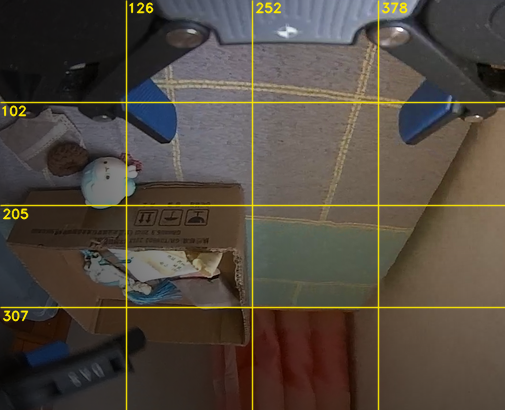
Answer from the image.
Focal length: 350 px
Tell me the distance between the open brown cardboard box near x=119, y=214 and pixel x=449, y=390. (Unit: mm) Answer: 370 mm.
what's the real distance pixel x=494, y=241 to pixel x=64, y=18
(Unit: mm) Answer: 306 mm.
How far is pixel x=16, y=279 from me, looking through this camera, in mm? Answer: 814 mm.
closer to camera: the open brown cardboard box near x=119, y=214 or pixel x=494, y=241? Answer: Pixel x=494, y=241.
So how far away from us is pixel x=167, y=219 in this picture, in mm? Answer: 306 mm.
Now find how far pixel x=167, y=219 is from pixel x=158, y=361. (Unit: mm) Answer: 986 mm.
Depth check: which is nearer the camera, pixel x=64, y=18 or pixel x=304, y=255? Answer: Pixel x=64, y=18.
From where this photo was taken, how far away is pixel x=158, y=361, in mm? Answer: 1103 mm.
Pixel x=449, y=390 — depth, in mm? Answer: 280 mm.
